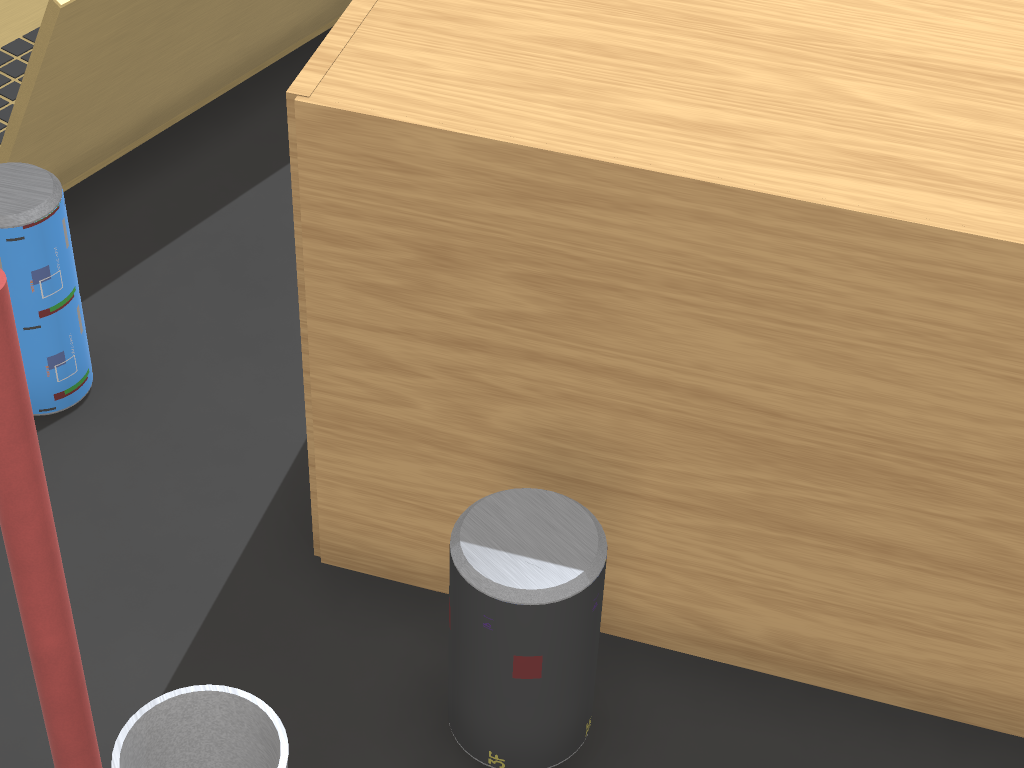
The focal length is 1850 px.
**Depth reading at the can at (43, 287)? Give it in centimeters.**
93.7

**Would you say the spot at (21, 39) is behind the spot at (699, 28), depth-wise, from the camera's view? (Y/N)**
Y

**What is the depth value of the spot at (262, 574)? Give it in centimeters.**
91.5

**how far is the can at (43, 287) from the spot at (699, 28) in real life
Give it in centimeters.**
36.5

